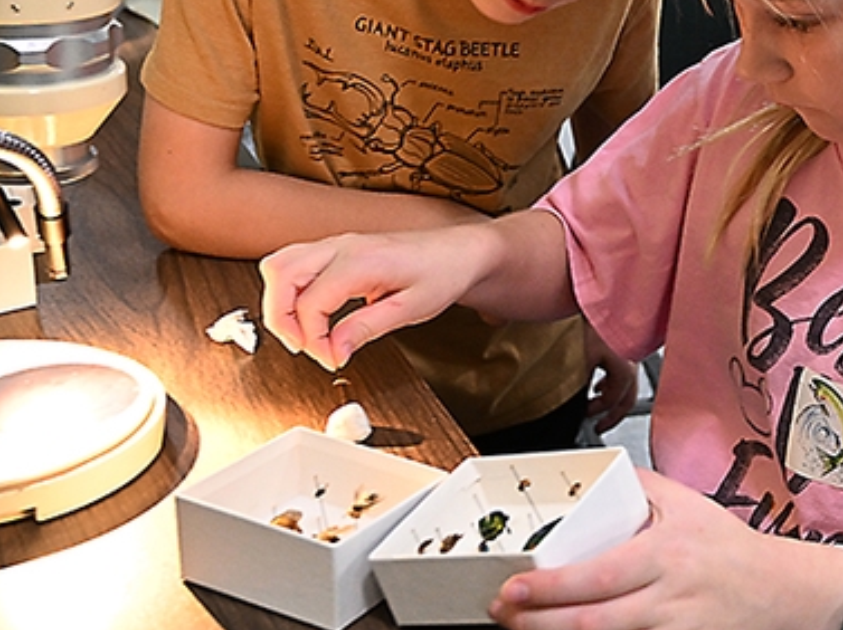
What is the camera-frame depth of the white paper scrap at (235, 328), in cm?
103.7
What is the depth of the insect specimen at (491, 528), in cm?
78.9
